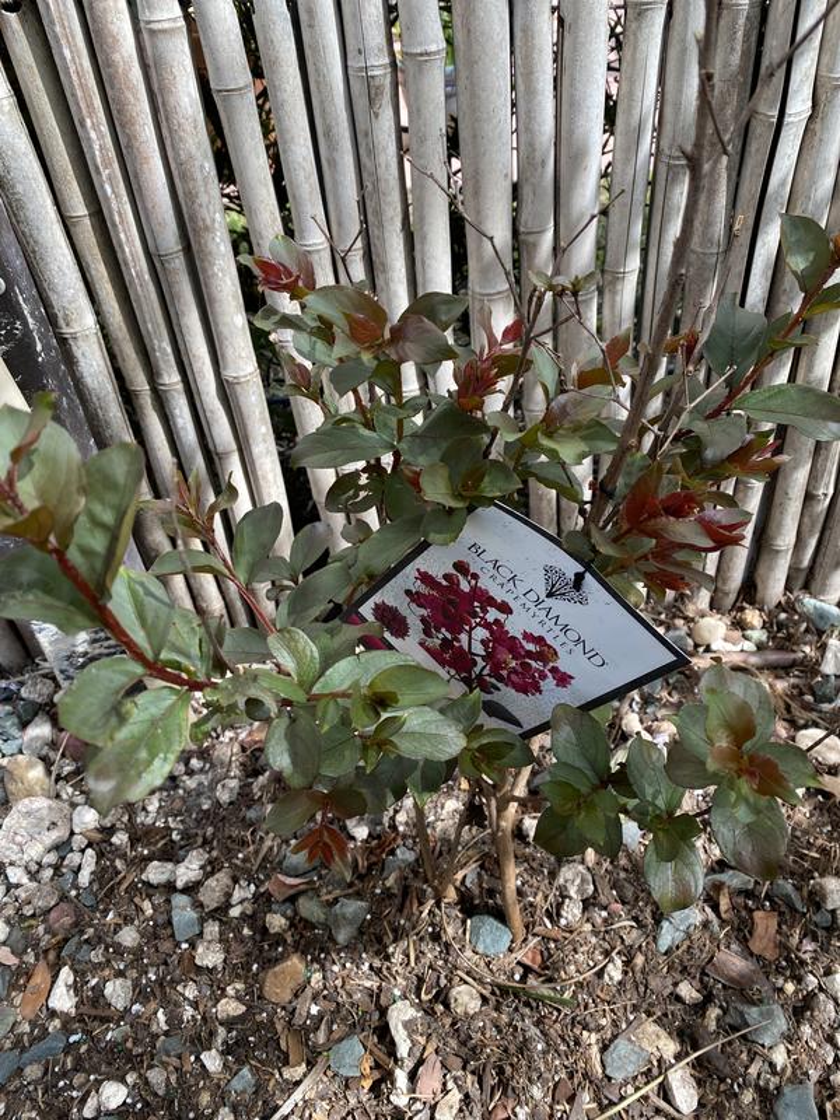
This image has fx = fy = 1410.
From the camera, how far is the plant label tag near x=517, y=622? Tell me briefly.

Somewhere near 23.6 in.

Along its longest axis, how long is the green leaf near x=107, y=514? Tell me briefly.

1.8 in, roughly.

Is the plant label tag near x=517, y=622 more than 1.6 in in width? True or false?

true

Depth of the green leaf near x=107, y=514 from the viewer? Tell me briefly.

The depth is 17.6 in.

